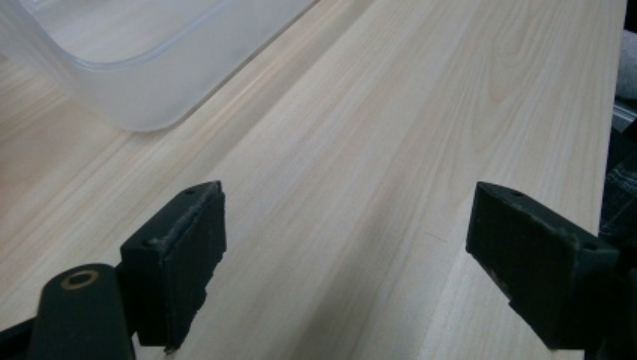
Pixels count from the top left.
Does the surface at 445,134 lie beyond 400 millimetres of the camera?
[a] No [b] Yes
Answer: a
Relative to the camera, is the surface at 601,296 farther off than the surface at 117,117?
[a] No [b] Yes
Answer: a
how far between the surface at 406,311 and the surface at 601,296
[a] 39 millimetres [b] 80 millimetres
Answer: b
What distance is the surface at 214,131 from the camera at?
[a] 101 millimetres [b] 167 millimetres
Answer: b
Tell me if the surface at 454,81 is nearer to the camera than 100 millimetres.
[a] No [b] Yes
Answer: a
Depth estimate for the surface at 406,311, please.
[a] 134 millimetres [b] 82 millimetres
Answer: a
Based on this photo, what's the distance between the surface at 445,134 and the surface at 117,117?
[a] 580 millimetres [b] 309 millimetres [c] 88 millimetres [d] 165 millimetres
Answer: d
